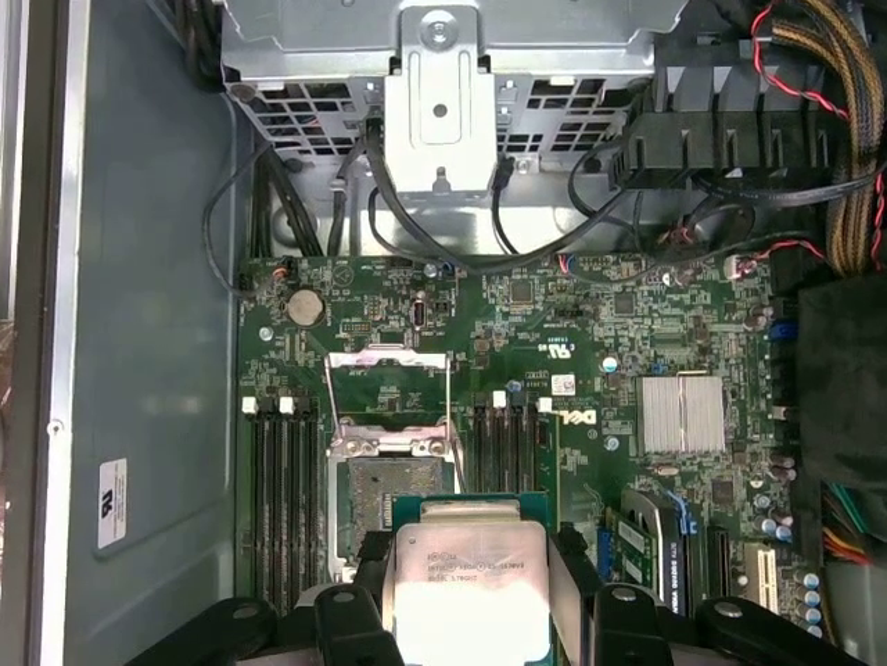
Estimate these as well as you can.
the finned silver heatsink at (682, 408) width (m) = 0.046
